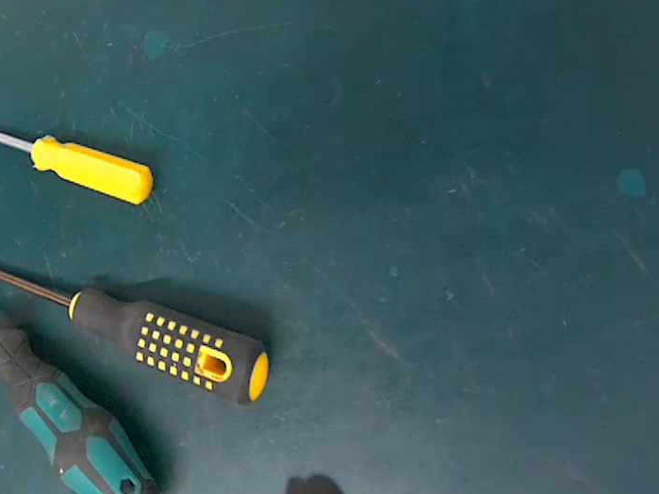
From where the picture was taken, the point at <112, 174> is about 290 mm away.
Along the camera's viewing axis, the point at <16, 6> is 324 mm out.
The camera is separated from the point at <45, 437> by 268 mm.
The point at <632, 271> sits 294 mm from the camera.
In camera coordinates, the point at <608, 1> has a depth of 307 mm.
